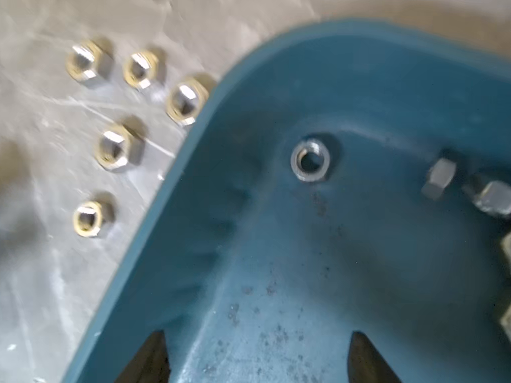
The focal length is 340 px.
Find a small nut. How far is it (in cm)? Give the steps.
Position in the image: (309, 160)
Edges: (293, 152), (328, 169)
Apparent size = sqrt((328 - 293)**2 + (169 - 152)**2) = 39 px
True size ~ 1.8 cm
Depth = focal length * true size / apparent size = 340 * 1.8 / 39 = 15.7 cm
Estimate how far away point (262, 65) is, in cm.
11.6
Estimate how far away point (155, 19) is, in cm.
21.4
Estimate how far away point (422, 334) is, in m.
0.142
